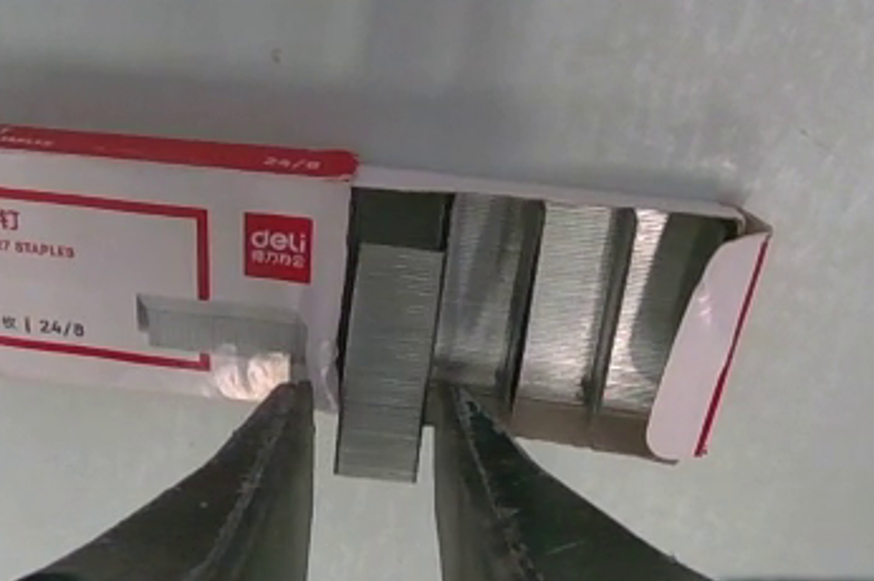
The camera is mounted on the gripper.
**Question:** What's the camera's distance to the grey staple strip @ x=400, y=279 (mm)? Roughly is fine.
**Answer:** Around 147 mm

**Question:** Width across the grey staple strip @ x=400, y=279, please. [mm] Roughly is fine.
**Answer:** Around 13 mm

